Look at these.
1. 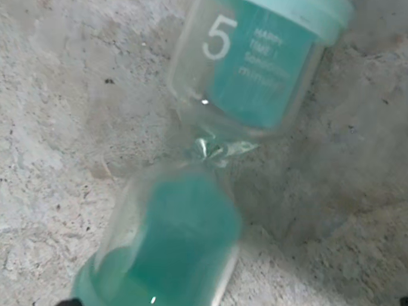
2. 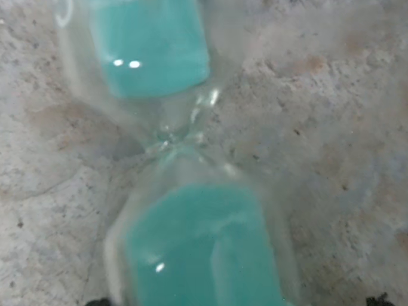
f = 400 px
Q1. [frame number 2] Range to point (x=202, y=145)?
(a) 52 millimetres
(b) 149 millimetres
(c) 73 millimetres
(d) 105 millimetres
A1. (d) 105 millimetres

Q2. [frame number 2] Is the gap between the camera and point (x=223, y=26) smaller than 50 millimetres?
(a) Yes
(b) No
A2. (b) No

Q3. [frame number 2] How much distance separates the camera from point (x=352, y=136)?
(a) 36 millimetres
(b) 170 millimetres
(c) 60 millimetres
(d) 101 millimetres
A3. (d) 101 millimetres

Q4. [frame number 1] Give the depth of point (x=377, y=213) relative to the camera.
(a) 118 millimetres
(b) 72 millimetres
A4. (a) 118 millimetres

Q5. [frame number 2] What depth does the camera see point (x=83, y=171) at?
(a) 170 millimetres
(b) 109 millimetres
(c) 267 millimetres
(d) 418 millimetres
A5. (b) 109 millimetres

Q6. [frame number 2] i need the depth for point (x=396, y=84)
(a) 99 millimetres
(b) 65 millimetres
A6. (a) 99 millimetres

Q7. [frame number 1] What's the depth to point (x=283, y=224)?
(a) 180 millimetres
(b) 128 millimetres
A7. (b) 128 millimetres

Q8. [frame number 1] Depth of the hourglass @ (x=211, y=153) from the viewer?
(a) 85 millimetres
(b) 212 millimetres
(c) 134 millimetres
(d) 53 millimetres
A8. (c) 134 millimetres

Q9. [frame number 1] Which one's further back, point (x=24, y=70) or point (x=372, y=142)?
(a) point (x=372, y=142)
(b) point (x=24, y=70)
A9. (b) point (x=24, y=70)

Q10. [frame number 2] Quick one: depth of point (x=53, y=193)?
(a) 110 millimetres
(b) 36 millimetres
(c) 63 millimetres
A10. (a) 110 millimetres

